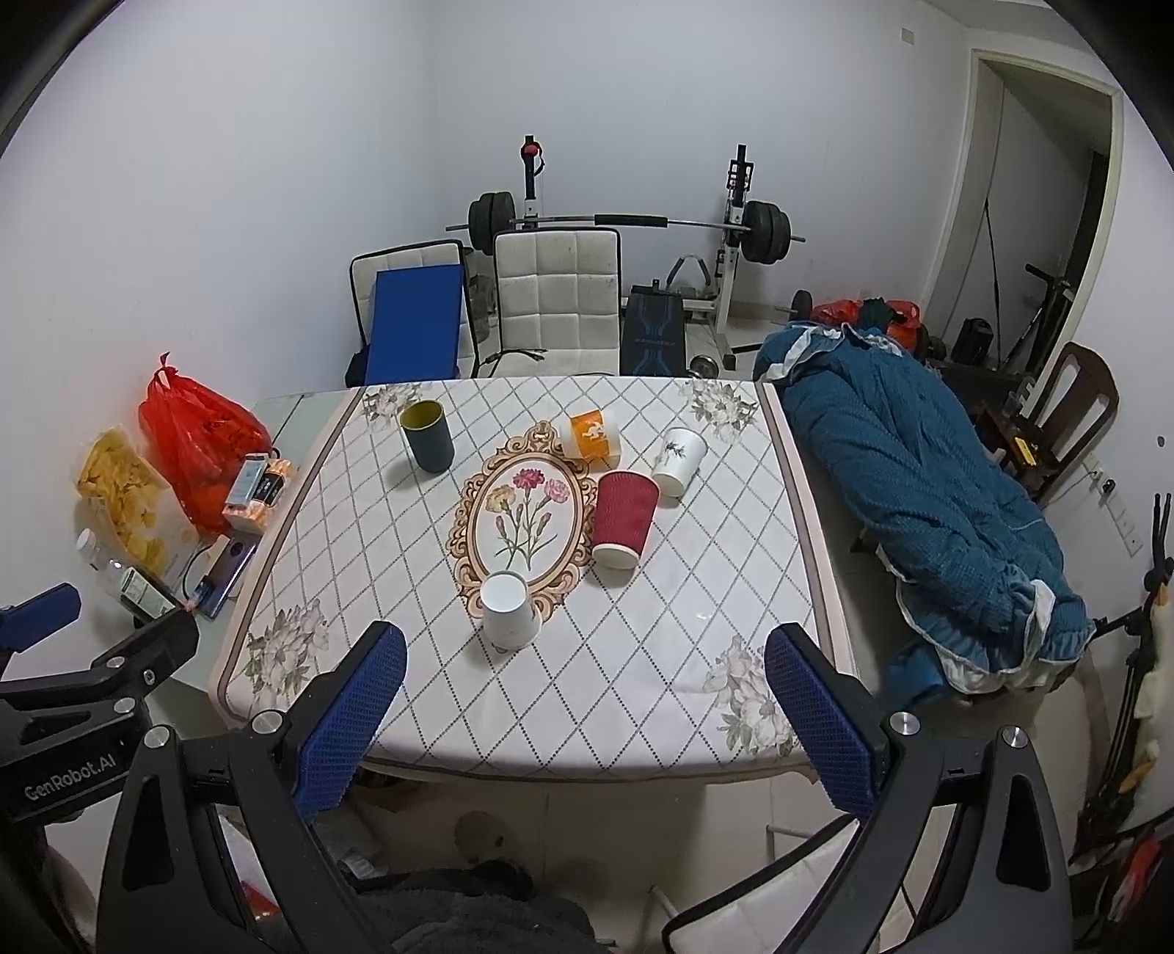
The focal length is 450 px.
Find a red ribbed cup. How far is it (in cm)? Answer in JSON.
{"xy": [621, 518], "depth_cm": 58.5}
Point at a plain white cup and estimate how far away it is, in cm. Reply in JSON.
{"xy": [508, 609], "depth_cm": 48.1}
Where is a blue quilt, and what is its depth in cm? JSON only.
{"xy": [931, 507], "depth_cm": 103.0}
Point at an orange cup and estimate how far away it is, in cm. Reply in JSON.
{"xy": [593, 436], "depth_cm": 69.3}
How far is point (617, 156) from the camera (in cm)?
179.4
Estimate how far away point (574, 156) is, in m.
1.79
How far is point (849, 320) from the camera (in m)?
2.08
